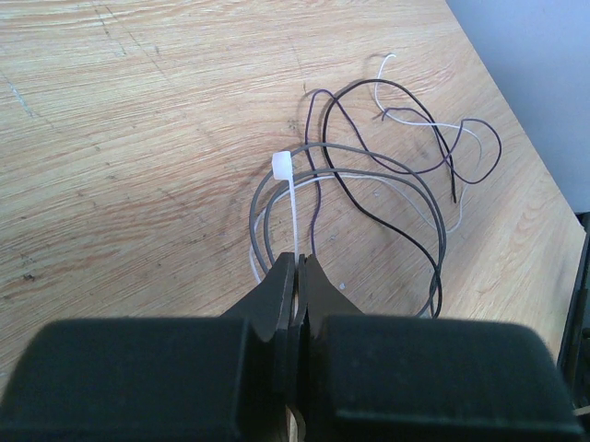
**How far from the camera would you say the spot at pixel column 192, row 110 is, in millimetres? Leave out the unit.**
225

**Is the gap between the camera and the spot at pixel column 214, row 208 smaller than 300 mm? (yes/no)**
yes

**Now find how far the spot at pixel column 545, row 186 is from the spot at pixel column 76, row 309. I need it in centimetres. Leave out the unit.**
61.8

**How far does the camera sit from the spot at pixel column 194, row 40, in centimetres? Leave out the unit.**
24.4

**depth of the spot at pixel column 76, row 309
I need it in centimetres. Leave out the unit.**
15.7

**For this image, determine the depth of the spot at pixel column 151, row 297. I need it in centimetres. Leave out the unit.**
17.7

